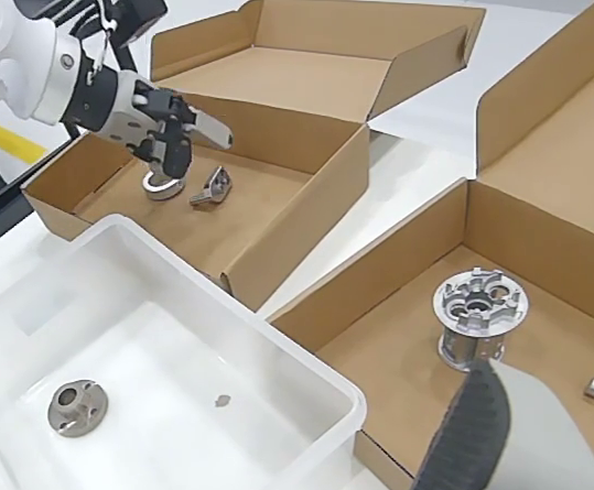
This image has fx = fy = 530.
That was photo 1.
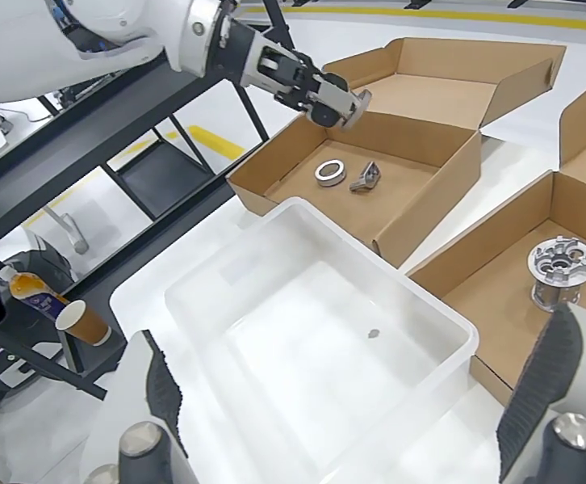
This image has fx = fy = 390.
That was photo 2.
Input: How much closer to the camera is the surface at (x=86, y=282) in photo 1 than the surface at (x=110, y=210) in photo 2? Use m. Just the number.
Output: 1.739
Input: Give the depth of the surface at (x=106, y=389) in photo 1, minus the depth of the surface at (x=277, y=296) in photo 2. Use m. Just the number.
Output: -0.076
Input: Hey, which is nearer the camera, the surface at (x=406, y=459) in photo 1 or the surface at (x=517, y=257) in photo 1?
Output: surface at (x=406, y=459) in photo 1
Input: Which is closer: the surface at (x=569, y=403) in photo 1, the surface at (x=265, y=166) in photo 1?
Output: surface at (x=569, y=403) in photo 1
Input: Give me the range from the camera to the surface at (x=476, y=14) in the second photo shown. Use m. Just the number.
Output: 2.057
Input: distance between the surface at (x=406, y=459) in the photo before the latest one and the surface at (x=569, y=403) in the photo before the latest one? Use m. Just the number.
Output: 0.116
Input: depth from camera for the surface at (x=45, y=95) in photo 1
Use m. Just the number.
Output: 0.430
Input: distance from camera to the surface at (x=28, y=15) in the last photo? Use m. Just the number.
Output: 0.364
